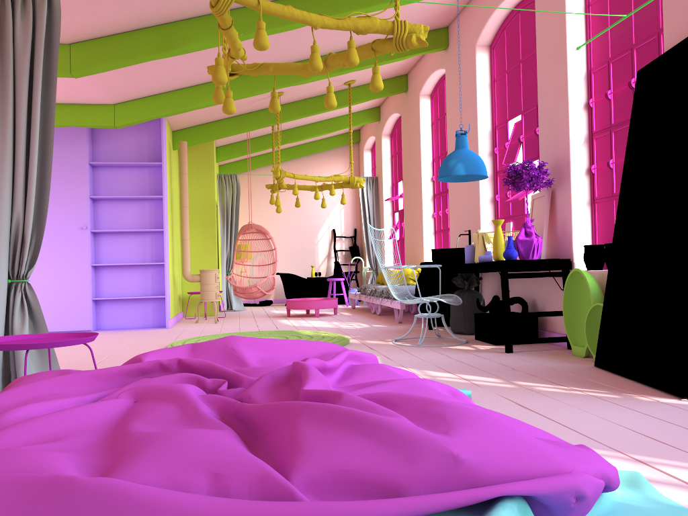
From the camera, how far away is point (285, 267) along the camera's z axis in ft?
46.4

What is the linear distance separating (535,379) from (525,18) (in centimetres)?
440

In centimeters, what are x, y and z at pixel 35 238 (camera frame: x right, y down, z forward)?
(-203, -18, 392)

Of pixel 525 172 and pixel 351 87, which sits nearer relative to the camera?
pixel 525 172

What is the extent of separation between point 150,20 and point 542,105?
3.83m

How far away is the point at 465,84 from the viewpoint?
7.77 m

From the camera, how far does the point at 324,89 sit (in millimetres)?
9762

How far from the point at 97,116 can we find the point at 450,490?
7.41m

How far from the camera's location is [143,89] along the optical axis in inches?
288

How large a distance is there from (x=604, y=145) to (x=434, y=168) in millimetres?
4550

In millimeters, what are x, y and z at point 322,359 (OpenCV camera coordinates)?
(-95, 409, 2583)

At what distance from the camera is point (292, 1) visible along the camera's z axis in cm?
591

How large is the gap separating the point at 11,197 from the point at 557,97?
15.2 feet

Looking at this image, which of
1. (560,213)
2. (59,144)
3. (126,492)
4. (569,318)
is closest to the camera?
(126,492)

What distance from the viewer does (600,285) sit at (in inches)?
196

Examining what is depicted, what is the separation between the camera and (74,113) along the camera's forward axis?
744 cm

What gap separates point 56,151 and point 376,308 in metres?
5.32

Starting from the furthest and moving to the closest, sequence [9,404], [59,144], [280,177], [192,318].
[192,318]
[280,177]
[59,144]
[9,404]

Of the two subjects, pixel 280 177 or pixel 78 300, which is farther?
pixel 280 177

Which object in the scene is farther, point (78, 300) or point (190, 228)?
point (190, 228)

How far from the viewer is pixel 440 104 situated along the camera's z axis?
9369mm

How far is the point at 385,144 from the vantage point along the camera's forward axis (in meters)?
12.3

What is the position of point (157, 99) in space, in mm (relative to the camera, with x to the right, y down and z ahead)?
(-2384, -2111, 7619)
